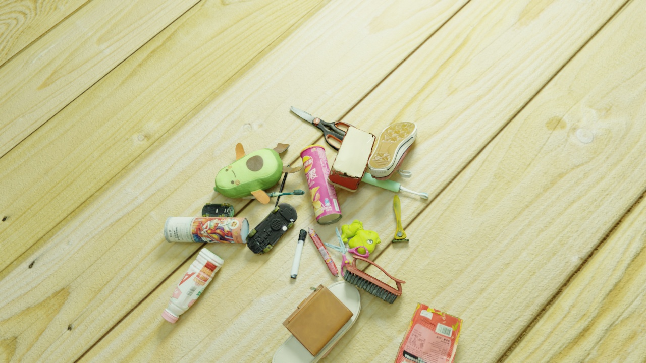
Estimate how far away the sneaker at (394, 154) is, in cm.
123.3
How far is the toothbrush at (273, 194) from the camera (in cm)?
126.3
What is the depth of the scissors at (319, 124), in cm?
134.2
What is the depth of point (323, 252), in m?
1.177
